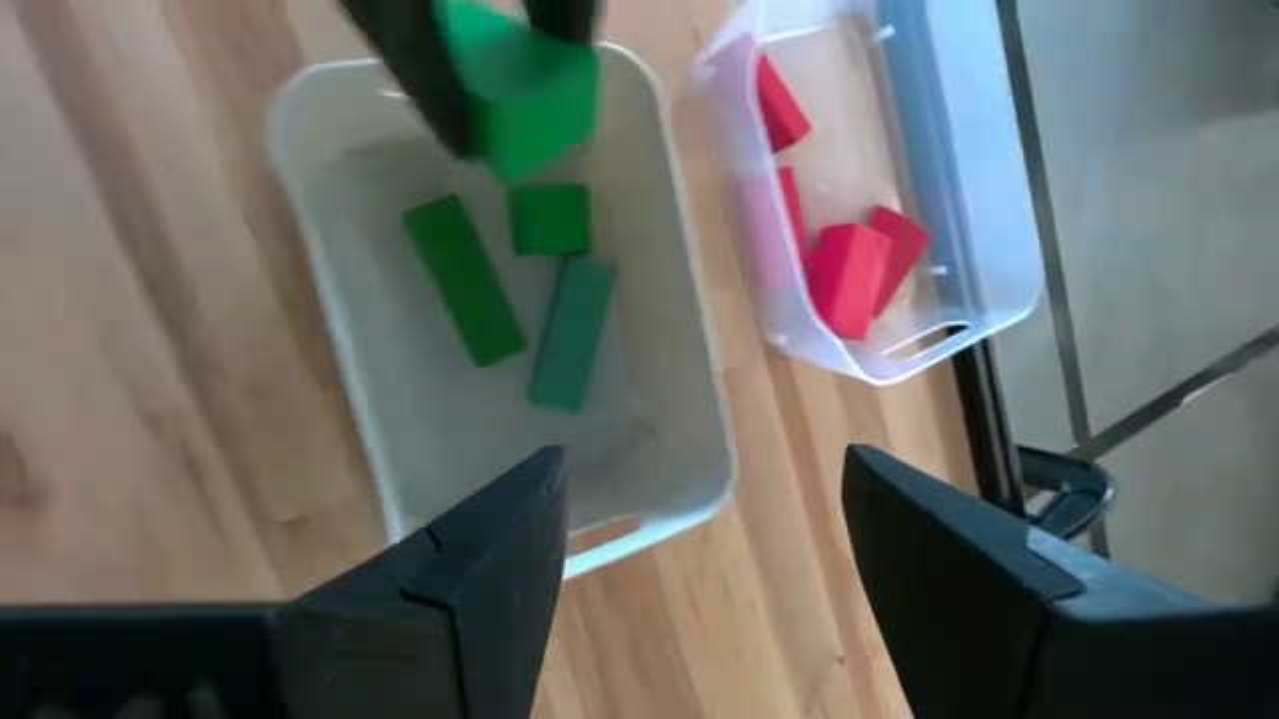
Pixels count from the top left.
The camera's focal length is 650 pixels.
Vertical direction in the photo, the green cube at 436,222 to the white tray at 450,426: down.
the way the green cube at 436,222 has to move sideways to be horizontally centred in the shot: right.
